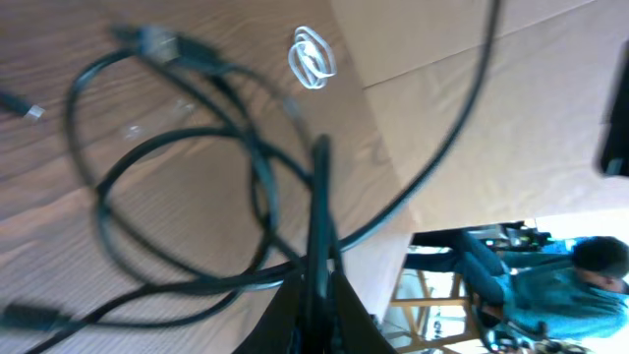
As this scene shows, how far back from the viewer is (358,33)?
683 mm

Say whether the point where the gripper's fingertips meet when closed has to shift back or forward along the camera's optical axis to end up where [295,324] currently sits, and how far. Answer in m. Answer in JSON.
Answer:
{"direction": "back", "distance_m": 0.030}

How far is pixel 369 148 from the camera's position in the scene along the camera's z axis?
0.70 meters

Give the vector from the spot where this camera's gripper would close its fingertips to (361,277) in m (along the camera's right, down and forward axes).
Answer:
(0.080, 0.145, 0.472)

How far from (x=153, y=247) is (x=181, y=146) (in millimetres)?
105

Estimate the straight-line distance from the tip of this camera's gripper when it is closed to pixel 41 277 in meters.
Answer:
0.23

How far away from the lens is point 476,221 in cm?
78.1

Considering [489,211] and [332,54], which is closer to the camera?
[332,54]

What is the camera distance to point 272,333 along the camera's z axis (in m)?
0.06

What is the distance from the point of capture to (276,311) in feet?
0.23

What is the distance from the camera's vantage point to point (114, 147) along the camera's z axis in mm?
275

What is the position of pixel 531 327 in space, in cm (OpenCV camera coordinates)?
(102.5, 72.0, 151.0)

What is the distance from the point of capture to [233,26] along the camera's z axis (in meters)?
0.43

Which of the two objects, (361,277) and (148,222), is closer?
(148,222)

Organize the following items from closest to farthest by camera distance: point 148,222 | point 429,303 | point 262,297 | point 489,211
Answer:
point 148,222 < point 262,297 < point 489,211 < point 429,303

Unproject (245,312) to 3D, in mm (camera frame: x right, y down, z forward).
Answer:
(-80, 150, 353)

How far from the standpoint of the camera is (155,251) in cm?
28.5

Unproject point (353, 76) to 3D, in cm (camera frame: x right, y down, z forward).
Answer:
(8.0, -22.3, 70.4)

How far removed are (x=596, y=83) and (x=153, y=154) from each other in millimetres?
711

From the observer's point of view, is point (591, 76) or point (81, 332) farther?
point (591, 76)

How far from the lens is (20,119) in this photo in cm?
22.7

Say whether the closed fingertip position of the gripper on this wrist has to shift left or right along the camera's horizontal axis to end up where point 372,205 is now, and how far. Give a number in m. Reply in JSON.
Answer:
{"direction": "right", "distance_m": 0.117}

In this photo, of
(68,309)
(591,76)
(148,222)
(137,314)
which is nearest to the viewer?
(68,309)

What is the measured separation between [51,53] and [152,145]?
10.1 centimetres

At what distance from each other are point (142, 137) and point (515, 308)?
6.064 feet

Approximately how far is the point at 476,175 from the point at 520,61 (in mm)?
252

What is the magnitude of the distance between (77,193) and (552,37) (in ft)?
2.36
